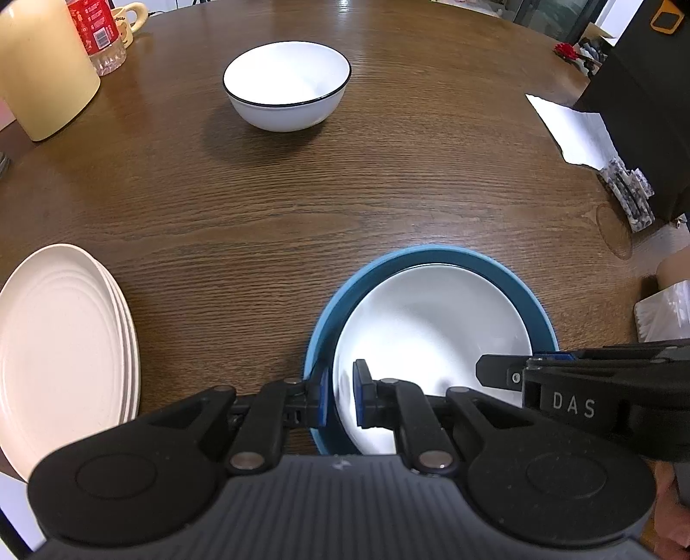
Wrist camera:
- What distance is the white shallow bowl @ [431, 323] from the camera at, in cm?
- 18.8cm, roughly.
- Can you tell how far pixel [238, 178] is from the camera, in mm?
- Pixel [238, 178] sits about 264mm away.
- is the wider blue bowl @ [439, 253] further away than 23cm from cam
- No
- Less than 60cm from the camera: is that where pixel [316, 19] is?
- Yes
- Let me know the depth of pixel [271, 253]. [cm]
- Around 24.3cm.
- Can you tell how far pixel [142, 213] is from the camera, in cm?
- Somewhere near 24.6cm.
